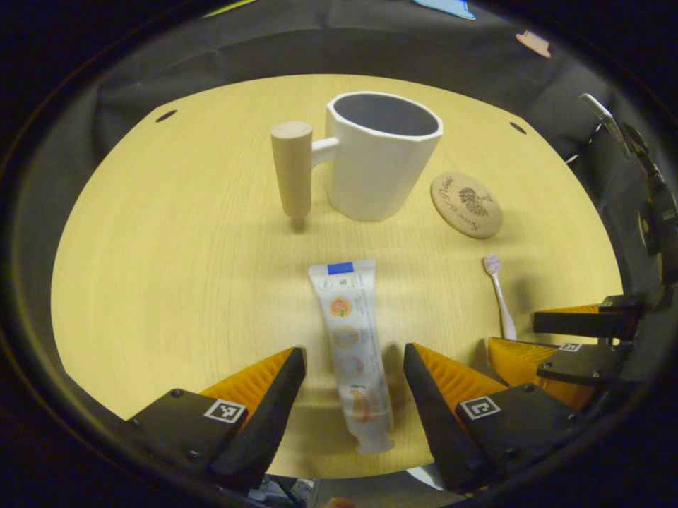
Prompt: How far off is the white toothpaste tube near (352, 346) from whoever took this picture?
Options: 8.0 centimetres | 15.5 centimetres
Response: 15.5 centimetres

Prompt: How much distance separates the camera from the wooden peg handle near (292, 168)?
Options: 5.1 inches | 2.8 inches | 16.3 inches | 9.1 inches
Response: 5.1 inches

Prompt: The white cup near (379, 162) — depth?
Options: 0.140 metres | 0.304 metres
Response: 0.140 metres

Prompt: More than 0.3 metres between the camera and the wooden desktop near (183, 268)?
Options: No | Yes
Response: No

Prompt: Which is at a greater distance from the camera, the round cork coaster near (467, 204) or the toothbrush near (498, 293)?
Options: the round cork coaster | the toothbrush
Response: the round cork coaster

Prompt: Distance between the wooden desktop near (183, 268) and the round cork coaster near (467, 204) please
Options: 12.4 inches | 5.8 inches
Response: 12.4 inches

